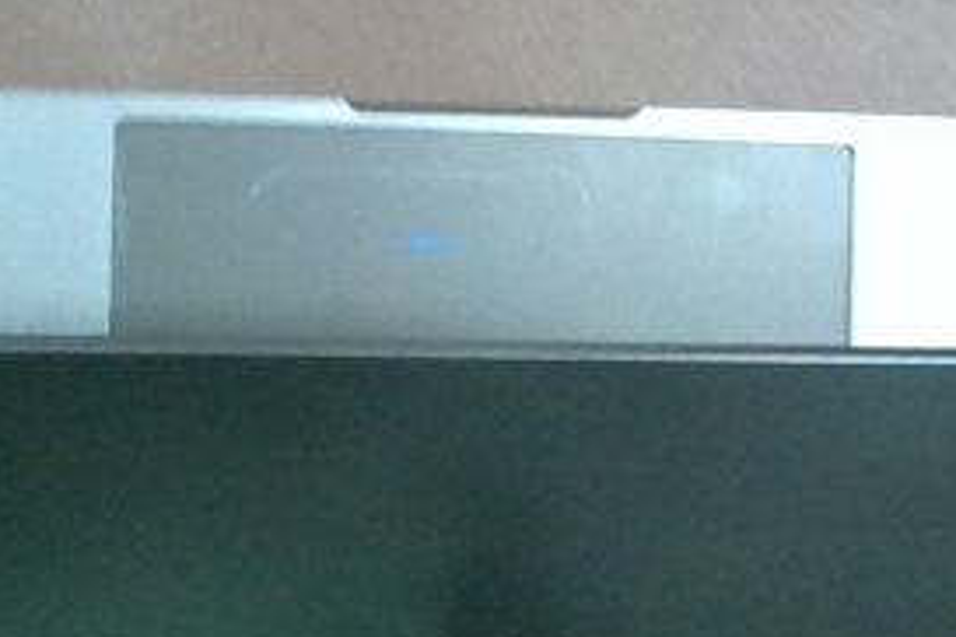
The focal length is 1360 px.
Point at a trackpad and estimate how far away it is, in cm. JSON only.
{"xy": [481, 239], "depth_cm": 24.8}
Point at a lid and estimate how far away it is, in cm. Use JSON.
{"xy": [509, 495], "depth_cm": 15.4}
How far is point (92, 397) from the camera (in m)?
0.146
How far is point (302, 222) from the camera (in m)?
0.245
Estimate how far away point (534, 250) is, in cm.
24.9
